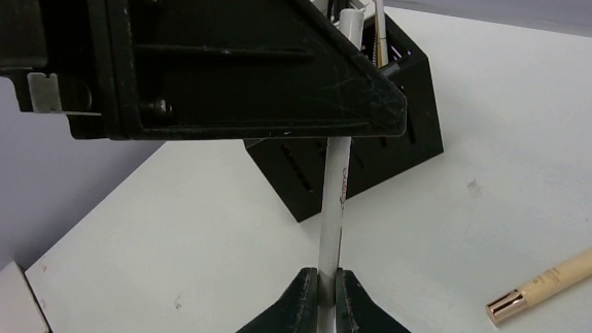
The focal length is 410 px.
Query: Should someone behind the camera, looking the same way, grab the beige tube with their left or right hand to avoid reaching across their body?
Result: right
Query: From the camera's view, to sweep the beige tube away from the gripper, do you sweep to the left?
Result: no
